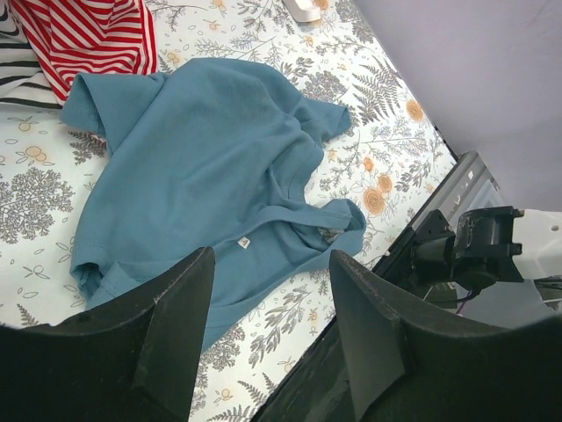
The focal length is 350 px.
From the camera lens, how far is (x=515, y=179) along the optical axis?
63.1 cm

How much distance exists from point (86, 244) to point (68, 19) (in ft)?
0.636

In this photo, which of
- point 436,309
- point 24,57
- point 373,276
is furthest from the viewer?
point 24,57

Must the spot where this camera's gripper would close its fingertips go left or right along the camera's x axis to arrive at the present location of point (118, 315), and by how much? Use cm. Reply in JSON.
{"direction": "left", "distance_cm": 3.3}

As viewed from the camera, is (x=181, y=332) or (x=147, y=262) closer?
(x=181, y=332)

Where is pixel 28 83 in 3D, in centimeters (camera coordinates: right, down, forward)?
(-21.3, -11.3, 29.6)

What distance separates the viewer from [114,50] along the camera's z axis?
0.324 meters

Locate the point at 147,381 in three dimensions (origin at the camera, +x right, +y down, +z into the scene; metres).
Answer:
(-0.028, 0.036, 0.075)

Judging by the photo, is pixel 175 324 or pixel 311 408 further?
pixel 311 408

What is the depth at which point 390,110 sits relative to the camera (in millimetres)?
565

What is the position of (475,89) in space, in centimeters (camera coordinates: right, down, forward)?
(34.6, -21.4, 58.5)

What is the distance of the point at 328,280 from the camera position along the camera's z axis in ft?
1.388

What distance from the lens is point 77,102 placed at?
0.288m

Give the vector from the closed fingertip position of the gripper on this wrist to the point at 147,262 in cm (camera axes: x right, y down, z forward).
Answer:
(-11.3, 2.6, 16.2)

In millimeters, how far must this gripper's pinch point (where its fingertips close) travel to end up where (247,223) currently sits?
224

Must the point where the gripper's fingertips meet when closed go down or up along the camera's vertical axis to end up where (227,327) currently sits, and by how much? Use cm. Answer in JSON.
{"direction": "down", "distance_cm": 9.2}

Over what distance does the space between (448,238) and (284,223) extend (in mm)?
226

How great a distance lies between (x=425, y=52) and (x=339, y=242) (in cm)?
42.0

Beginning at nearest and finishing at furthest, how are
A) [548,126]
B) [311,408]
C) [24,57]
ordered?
1. [24,57]
2. [311,408]
3. [548,126]

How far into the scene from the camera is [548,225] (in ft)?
1.148

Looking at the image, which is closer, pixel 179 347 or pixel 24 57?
pixel 179 347

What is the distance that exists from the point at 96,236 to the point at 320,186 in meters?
0.274

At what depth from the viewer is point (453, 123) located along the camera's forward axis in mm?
641

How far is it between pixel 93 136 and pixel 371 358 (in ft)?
1.094

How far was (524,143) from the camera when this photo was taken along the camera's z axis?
1.920 ft

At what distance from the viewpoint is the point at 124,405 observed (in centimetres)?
6.9

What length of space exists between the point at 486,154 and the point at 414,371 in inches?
27.58
